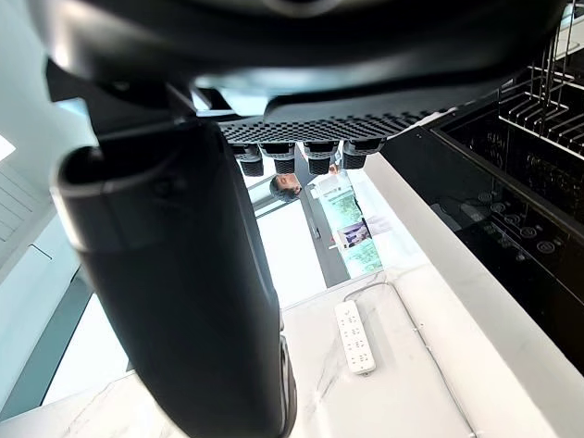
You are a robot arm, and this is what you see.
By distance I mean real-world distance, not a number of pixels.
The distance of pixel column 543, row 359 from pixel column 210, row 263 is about 28.4 cm.
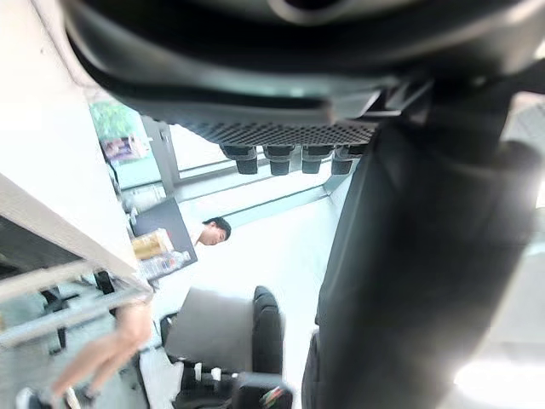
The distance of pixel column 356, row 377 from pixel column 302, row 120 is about 6.4 cm.
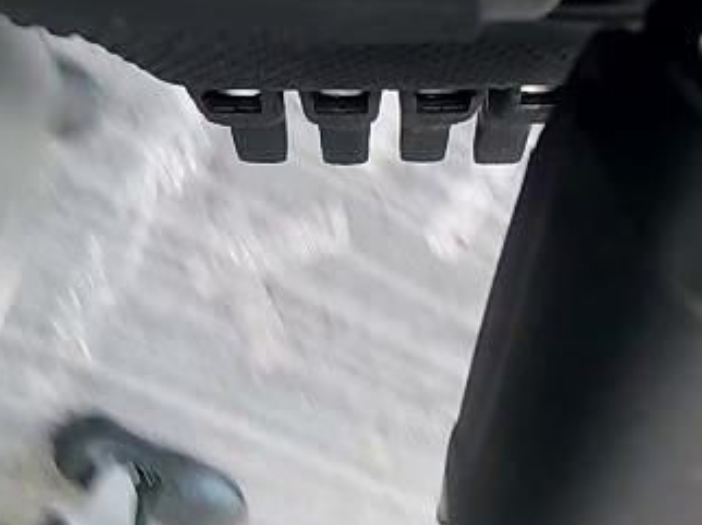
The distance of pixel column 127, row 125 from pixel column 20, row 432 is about 30.0 cm.
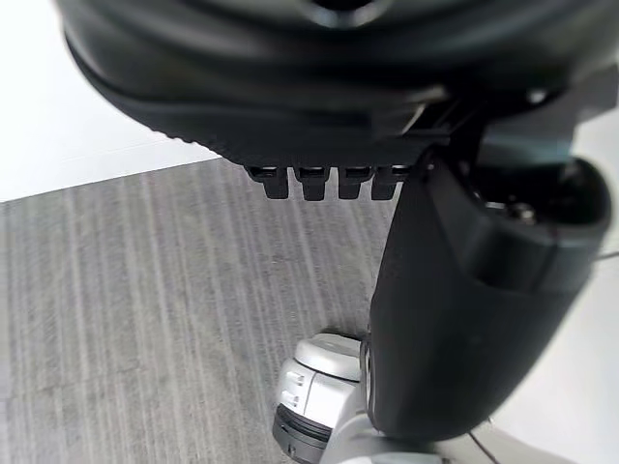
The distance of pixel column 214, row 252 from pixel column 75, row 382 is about 35.7 cm.
